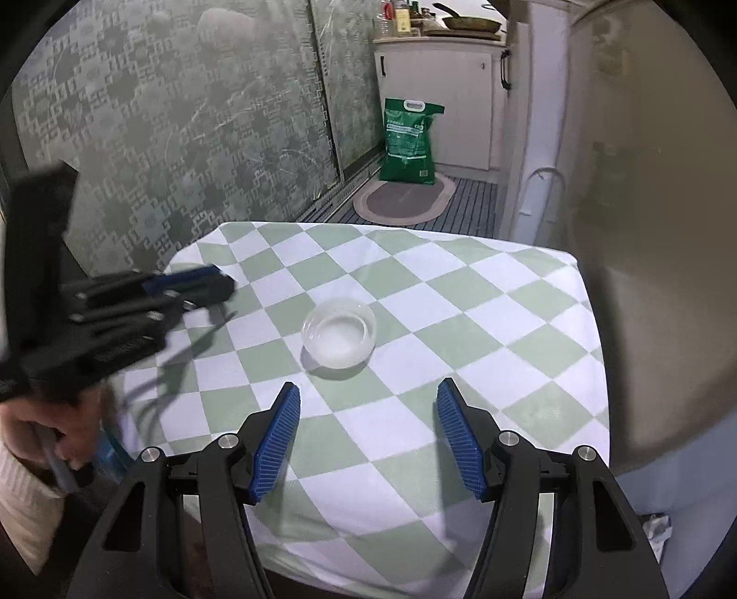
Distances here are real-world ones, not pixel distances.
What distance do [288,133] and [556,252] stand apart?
2.665 feet

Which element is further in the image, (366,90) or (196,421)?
(366,90)

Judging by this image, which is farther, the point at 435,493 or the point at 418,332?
the point at 418,332

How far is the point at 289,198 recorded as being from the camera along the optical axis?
2.665 ft

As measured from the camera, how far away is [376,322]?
15.9 cm

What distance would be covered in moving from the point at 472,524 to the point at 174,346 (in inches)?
7.82

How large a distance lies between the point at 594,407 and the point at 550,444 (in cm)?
3.2

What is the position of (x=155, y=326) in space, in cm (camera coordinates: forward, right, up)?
(9.9, -9.3, -0.7)

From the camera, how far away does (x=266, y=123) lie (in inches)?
24.10

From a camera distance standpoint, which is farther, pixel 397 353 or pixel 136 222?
pixel 136 222

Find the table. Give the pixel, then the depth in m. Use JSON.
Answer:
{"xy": [484, 322], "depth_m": 0.145}

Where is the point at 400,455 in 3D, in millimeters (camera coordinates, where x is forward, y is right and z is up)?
(106, 14, -60)

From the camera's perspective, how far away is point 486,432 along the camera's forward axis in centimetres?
7.9

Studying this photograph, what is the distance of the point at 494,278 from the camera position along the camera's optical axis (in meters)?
0.163

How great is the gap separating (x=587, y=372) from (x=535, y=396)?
0.112ft

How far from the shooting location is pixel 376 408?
125mm

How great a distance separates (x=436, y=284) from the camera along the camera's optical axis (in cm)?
16.7

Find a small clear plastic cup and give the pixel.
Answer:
[338,333]

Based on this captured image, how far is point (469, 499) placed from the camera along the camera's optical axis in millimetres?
87
